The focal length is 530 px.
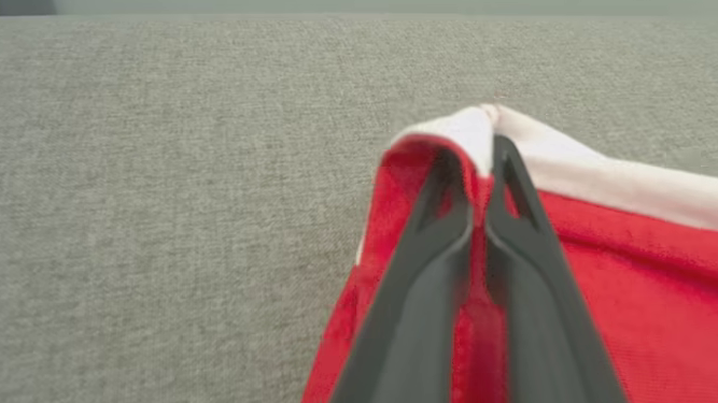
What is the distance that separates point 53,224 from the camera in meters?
0.140

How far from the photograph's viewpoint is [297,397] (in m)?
0.118

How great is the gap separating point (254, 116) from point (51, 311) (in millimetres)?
74

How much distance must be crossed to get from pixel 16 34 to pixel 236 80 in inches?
2.99

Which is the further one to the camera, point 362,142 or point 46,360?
point 362,142

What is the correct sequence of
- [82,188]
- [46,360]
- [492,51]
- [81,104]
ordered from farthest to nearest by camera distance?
[492,51] → [81,104] → [82,188] → [46,360]

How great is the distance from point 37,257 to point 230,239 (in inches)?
1.62

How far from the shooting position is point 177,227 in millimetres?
141

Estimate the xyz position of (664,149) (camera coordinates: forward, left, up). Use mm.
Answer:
(180, -114, 18)

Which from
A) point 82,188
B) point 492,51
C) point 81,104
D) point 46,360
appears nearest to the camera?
point 46,360

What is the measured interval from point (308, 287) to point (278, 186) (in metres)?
0.033

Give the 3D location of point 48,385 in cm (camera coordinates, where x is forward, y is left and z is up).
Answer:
(11.7, 5.8, -3.5)

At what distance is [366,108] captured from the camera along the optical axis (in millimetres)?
179

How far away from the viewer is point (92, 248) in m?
0.136

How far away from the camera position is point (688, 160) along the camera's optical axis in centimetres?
17.7

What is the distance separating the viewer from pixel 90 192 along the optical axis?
147mm

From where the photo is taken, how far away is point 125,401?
0.380 feet

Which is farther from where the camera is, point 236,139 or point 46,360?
point 236,139

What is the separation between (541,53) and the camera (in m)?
0.218

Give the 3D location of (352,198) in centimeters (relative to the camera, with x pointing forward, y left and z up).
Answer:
(15.2, 0.1, 0.1)

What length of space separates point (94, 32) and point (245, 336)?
5.25 inches

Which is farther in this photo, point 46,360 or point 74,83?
point 74,83
